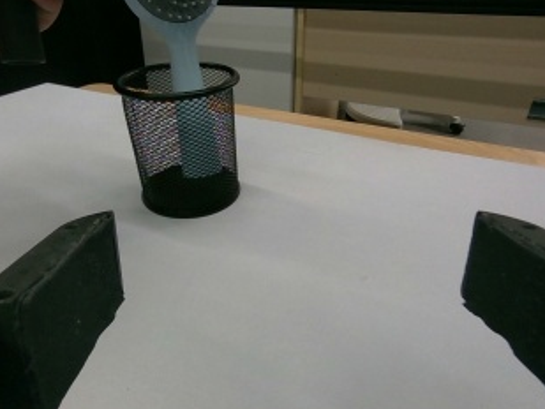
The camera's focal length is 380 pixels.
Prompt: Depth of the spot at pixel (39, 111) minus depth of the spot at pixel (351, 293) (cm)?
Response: 27.3 cm

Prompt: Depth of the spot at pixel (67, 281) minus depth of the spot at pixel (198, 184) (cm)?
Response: -21.8 cm

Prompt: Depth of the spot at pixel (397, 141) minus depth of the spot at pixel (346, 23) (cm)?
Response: -87.6 cm

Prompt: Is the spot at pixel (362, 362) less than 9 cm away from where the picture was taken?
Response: No

